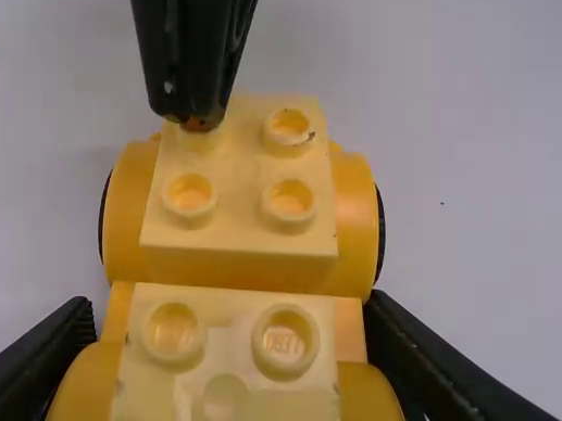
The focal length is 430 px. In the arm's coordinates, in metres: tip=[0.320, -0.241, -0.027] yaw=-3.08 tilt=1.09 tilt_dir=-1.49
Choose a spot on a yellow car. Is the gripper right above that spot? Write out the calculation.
Yellow car: at (237, 252)
Going straight down, the gripper lands at: (225, 318)
Offset right in the picture ≈ 0.003 m
Offset up in the picture ≈ 0.001 m
Picture right, in the arm's axes = (cos(yaw), sin(yaw)) = (cos(-3.08), sin(-3.08)) = (-0.998, -0.062)
Picture up, in the arm's axes = (-sin(yaw), cos(yaw)) = (0.062, -0.998)
Move = offset right × picture right + offset up × picture up = 0.003 × (-0.998, -0.062) + 0.001 × (0.062, -0.998) = (-0.003, -0.001) m
Goal = tip + move = (0.320, -0.241) + (-0.003, -0.001) = (0.317, -0.242) m
Distance to move = √((-0.003)² + (-0.001)²) = 0.003 m
Lined up (within 0.02 m)? 0.003 < 0.02, so yes
